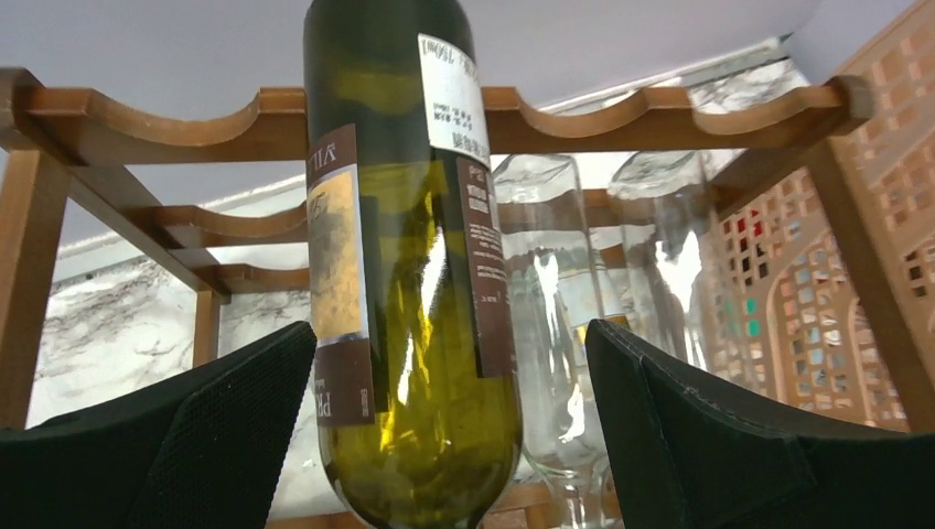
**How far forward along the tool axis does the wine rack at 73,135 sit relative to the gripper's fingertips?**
99 mm ahead.

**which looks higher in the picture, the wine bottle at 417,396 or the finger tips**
The finger tips are higher in the picture.

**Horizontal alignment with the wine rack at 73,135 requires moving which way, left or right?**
Left!

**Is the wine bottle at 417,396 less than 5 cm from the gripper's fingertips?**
yes

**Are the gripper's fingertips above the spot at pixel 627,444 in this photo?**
Yes.

